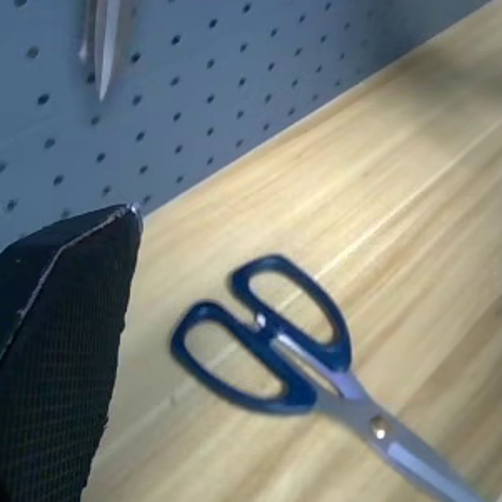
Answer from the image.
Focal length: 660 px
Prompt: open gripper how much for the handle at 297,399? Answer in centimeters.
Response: Probably around 3.5 centimeters.

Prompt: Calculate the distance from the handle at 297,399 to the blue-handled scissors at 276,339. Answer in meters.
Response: Around 0.033 meters.

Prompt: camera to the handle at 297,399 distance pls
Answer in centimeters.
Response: Roughly 29.6 centimeters from the viewpoint.

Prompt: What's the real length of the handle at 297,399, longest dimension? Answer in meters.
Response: It's about 0.074 meters long.

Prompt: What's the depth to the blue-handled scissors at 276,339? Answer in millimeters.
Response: It's roughly 318 millimeters from the lens.

